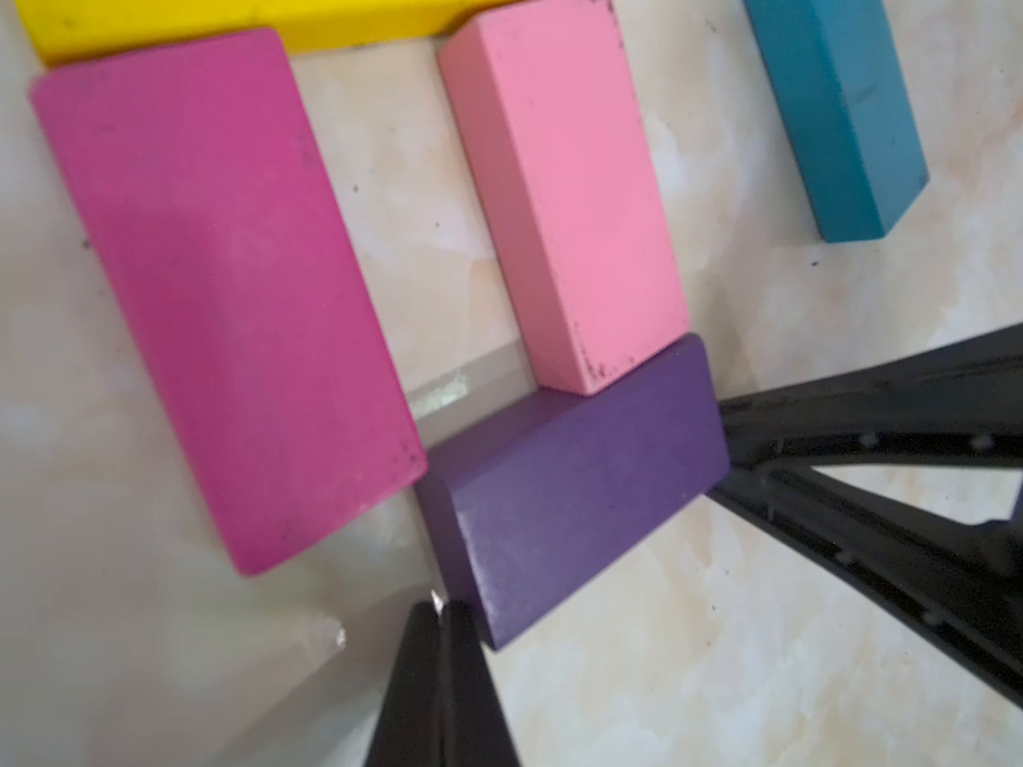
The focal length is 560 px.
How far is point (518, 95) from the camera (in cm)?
8.5
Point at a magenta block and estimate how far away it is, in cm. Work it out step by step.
Location: (223, 292)
Edge pixels: (131, 331), (349, 241)
Apparent span = √((349 − 131)² + (331 − 241)²) = 236 px
Physical span ≈ 2.7 cm
Depth = focal length × physical span / apparent span = 560 × 2.7 / 236 = 6.4 cm
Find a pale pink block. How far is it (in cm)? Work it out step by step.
Location: (566, 197)
Edge pixels: (484, 216), (655, 173)
Apparent span = √((655 − 484)² + (216 − 173)²) = 176 px
Physical span ≈ 3.1 cm
Depth = focal length × physical span / apparent span = 560 × 3.1 / 176 = 9.9 cm
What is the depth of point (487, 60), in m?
0.08
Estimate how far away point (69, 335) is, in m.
0.07
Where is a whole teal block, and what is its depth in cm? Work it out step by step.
Location: (817, 33)
Edge pixels: (762, 56), (887, 19)
Apparent span = √((887 − 762)² + (56 − 19)²) = 130 px
Physical span ≈ 3.0 cm
Depth = focal length × physical span / apparent span = 560 × 3.0 / 130 = 12.9 cm
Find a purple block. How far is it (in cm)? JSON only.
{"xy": [575, 491], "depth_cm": 9.2}
